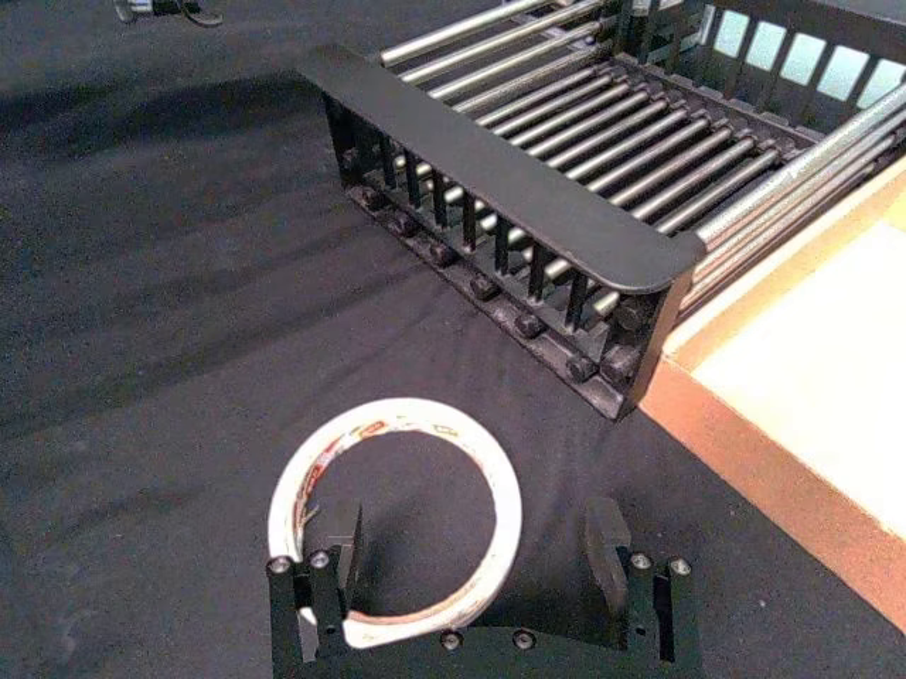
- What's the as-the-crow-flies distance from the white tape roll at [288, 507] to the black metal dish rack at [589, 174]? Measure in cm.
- 24.8 cm
